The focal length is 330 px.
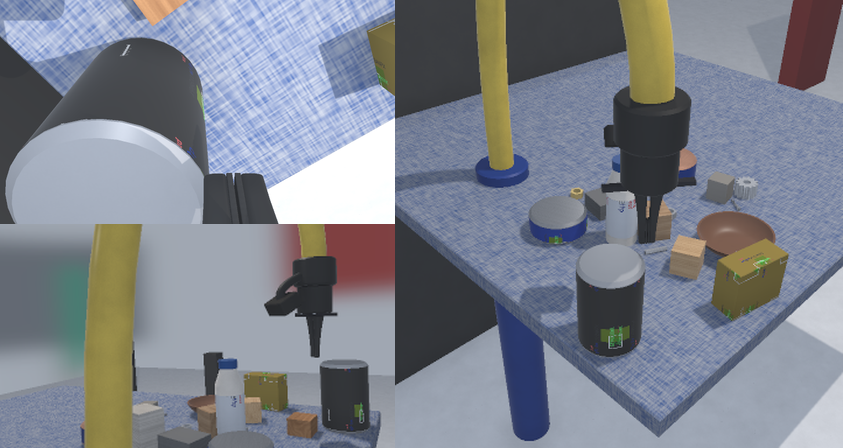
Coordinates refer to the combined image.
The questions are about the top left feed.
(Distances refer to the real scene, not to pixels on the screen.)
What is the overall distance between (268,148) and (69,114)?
15.8 cm

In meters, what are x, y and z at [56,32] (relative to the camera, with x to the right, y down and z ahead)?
(-0.083, -0.047, 0.197)

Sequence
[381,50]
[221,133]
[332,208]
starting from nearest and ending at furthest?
[381,50], [221,133], [332,208]

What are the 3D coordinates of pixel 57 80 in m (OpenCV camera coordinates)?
(-0.089, -0.020, 0.211)

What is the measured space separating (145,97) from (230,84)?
98 mm

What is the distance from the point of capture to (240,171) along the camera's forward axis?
0.804ft

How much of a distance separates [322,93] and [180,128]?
13.2 cm

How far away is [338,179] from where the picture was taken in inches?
44.58

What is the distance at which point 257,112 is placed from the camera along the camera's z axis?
0.223 meters

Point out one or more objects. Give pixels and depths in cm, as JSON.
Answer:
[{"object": "can", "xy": [117, 161], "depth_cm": 10.7}]

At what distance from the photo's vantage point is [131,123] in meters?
0.106

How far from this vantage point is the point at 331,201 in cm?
117.6

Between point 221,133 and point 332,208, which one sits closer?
point 221,133

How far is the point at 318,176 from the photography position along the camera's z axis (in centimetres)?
112.4

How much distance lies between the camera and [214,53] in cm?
20.4

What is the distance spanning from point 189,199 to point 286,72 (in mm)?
126

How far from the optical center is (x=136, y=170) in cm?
10.8

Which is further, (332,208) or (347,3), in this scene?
(332,208)
